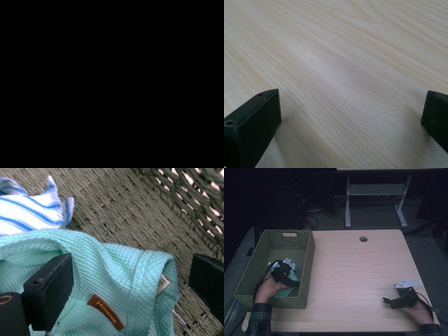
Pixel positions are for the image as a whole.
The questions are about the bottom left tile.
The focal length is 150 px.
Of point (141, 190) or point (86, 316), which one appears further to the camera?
point (141, 190)

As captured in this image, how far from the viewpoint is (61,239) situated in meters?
0.082

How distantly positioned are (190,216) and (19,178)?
6.28 inches

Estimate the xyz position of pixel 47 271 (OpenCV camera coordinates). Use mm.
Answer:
(-29, 9, 71)

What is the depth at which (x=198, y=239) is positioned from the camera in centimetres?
13.1

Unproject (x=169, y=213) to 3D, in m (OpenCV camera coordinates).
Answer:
(0.052, -0.035, 0.135)

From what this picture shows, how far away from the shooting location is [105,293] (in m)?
0.084

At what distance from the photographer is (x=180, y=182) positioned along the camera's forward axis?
0.108 meters

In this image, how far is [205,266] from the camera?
0.266 ft

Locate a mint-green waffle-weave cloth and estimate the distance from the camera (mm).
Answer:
(117,269), 82 mm

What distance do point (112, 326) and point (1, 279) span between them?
7.2cm

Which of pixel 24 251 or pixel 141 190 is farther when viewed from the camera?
pixel 141 190

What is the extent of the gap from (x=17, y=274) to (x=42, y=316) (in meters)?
0.040

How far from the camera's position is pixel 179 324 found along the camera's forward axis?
12.1 centimetres

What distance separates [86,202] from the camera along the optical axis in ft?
0.457

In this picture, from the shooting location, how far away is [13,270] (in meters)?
0.091

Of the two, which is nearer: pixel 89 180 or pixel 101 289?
pixel 101 289

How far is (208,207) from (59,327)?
0.125 metres
